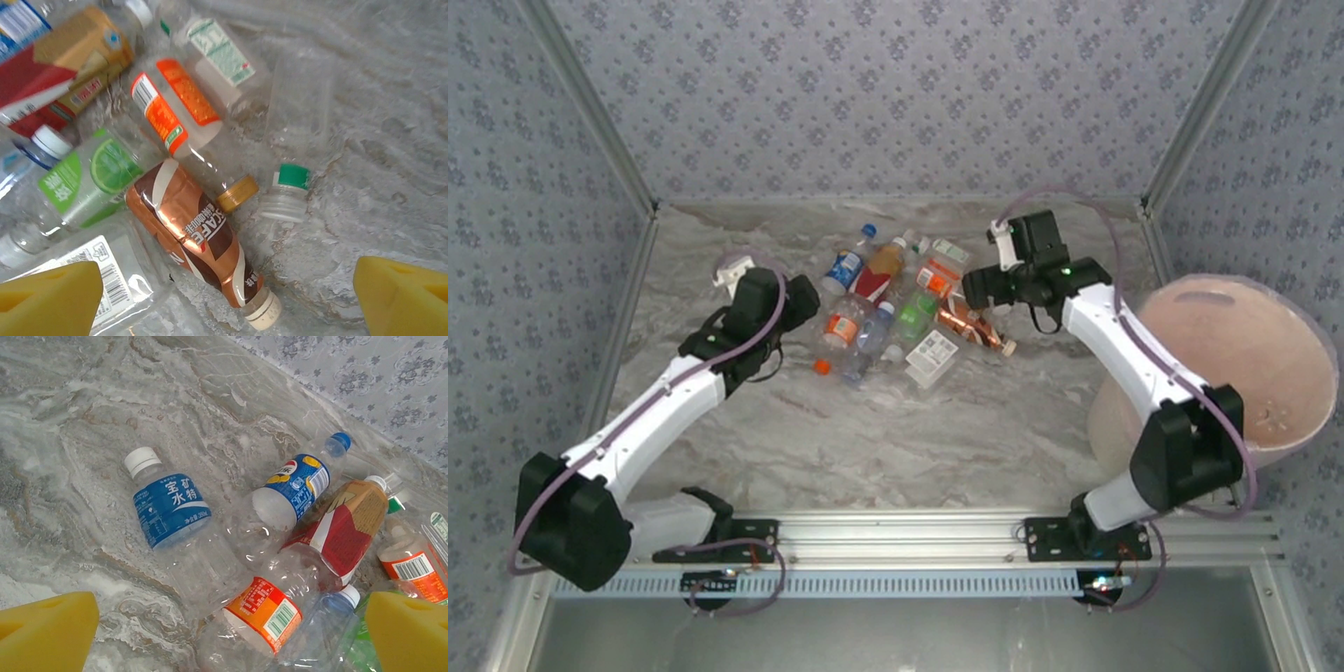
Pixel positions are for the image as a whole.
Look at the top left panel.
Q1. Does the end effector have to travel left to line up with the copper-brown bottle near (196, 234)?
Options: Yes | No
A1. Yes

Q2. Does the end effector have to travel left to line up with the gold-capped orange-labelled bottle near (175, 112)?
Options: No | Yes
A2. Yes

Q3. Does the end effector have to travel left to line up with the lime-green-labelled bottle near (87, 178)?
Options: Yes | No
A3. Yes

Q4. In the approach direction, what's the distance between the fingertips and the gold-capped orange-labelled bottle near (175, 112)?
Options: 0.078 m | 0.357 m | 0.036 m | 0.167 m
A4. 0.167 m

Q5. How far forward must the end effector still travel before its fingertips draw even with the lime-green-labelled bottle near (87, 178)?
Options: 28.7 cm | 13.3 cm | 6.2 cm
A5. 13.3 cm

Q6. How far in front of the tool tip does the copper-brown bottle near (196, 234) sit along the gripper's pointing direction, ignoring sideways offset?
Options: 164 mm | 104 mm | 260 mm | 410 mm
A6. 104 mm

